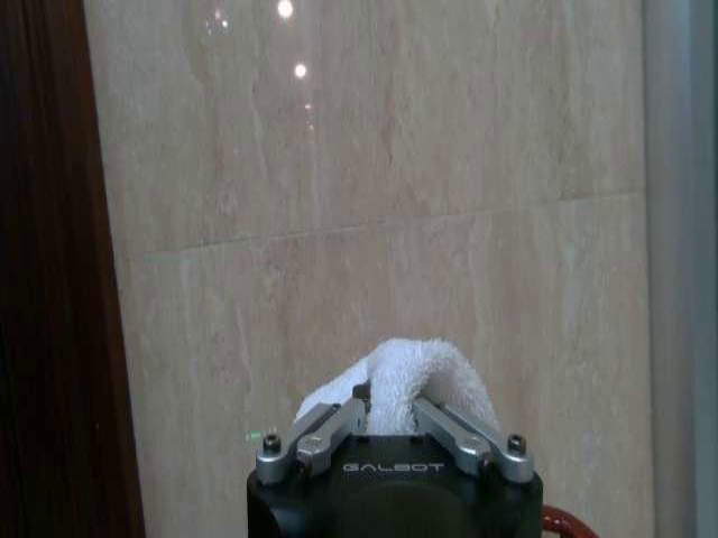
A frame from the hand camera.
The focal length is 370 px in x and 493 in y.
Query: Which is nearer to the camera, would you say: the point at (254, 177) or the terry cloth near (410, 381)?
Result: The terry cloth near (410, 381), by the look of it.
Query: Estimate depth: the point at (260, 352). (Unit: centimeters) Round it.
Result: It's 34cm away.
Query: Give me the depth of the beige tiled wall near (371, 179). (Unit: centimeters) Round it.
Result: 34cm from the camera.
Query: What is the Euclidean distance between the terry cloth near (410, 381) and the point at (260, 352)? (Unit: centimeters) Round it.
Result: Looks like 21cm.
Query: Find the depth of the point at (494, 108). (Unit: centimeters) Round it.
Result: 34cm from the camera.
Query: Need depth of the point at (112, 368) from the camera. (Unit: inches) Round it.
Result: Close to 12in.
